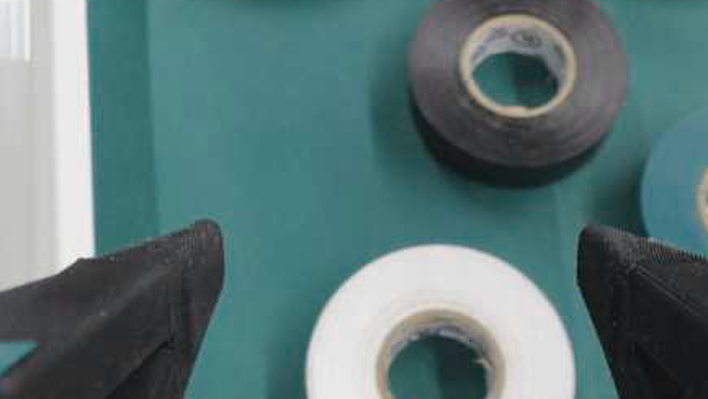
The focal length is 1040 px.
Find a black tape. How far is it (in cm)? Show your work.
Location: (494, 146)
Opposite edges: (413, 87), (626, 70)
Apparent size = sqrt((626 - 413)^2 + (87 - 70)^2) = 214 px
Real size: about 6.8 cm
Distance = focal length * real size / apparent size = 1040 * 6.8 / 214 = 33.0 cm
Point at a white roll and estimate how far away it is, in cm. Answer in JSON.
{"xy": [461, 293], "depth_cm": 30.5}
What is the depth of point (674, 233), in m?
0.312
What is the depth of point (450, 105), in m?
0.327
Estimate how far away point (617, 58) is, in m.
0.333
